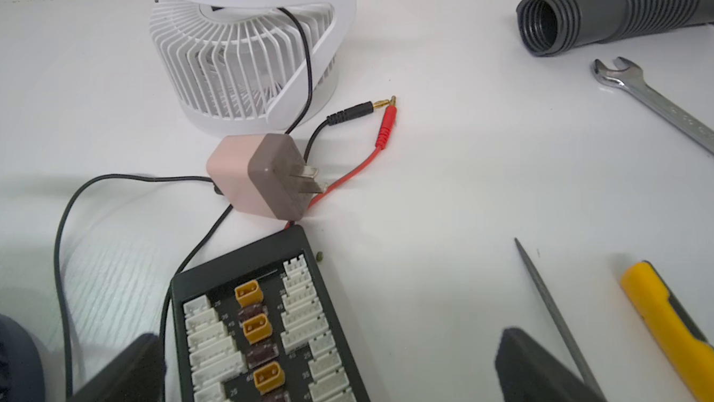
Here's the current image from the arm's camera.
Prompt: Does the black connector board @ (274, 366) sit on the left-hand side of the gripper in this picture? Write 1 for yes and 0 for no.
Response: 1

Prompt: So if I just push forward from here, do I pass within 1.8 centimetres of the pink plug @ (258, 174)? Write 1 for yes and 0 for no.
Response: 0

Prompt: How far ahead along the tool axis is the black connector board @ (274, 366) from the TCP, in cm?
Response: approx. 3.2 centimetres

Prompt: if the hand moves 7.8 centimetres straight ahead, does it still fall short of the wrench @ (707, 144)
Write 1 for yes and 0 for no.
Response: 1

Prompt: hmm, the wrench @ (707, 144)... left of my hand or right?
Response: right

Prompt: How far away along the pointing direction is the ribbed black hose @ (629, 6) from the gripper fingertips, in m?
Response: approx. 0.229 metres

